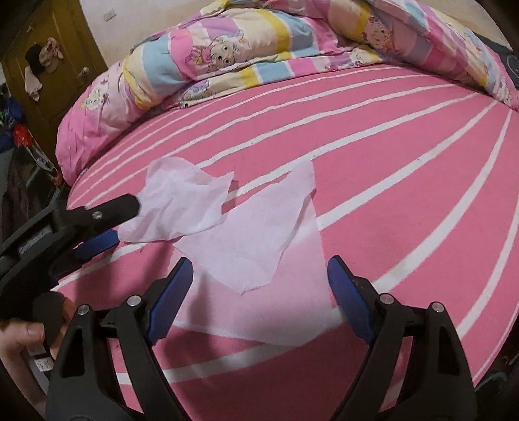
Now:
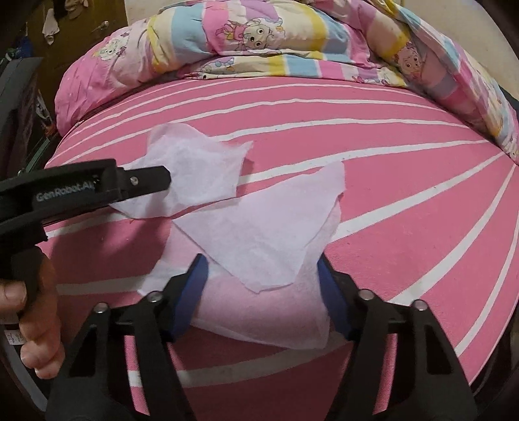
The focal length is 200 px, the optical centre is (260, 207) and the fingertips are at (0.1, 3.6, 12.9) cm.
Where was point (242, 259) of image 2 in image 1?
[226, 267]
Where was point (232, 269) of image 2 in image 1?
[218, 276]
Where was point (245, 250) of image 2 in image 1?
[228, 259]
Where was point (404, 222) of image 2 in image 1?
[383, 204]
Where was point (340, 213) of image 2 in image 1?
[313, 209]
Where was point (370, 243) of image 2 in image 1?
[346, 232]
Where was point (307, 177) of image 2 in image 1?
[276, 185]
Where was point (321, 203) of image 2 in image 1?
[289, 207]
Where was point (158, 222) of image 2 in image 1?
[162, 247]
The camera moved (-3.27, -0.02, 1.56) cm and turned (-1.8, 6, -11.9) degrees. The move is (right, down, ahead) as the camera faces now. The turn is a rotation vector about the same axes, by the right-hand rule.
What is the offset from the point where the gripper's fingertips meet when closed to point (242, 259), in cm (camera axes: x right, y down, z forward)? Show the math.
In image 1: (226, 267)
Lens distortion: small
With the camera's turn undone = (226, 267) rotated by (1.8, -6, 11.9) degrees = (193, 251)
Parallax in x = 193 − 242 = -49 px
Pixels from centre = 193 − 260 = -67 px
Depth = (focal length × move right − pixels from centre × move ahead) ÷ parallax = (200 × (-3.27) − (-67) × 1.56) ÷ (-49) = (-654 − (-104.52)) ÷ (-49) = -549.48 ÷ (-49) = 11.2 cm
Right of the camera = (x − centre x) × depth ÷ focal length = (242 − 260) × 11.2 ÷ 200 = -1.0 cm
Down from the camera = (y − centre y) × depth ÷ focal length = (259 − 207) × 11.2 ÷ 200 = 2.9 cm
From the fingertips = (right, down, depth) − fingertips = (-1.0, 2.9, 11.2) − (0.1, 3.6, 12.9) = (-1.1, -0.7, -1.7) cm
Between the fingers? maybe
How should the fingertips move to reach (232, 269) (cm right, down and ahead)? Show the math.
In image 1: (218, 276)
Lens distortion: small
With the camera's turn undone = (218, 276) rotated by (1.8, -6, 11.9) degrees = (183, 259)
Parallax in x = 183 − 232 = -49 px
Pixels from centre = 183 − 260 = -77 px
Depth = (focal length × move right − pixels from centre × move ahead) ÷ parallax = (200 × (-3.27) − (-77) × 1.56) ÷ (-49) = (-654 − (-120.12)) ÷ (-49) = -533.88 ÷ (-49) = 10.9 cm
Right of the camera = (x − centre x) × depth ÷ focal length = (232 − 260) × 10.9 ÷ 200 = -1.5 cm
Down from the camera = (y − centre y) × depth ÷ focal length = (269 − 207) × 10.9 ÷ 200 = 3.4 cm
From the fingertips = (right, down, depth) − fingertips = (-1.5, 3.4, 10.9) − (0.1, 3.6, 12.9) = (-1.6, -0.2, -2.0) cm
Between the fingers? yes
